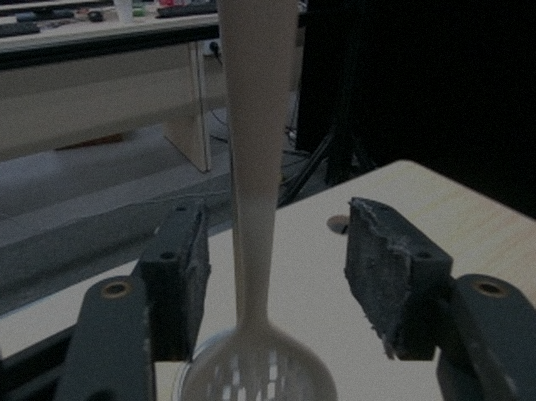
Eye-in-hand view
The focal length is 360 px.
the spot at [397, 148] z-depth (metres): 1.353
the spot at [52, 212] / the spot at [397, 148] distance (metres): 1.455
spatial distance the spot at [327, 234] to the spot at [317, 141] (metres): 1.282
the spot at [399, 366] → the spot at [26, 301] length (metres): 1.238
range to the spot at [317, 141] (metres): 1.759
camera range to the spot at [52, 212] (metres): 1.539
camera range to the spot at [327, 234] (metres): 0.531
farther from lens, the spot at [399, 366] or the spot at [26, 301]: spot at [26, 301]
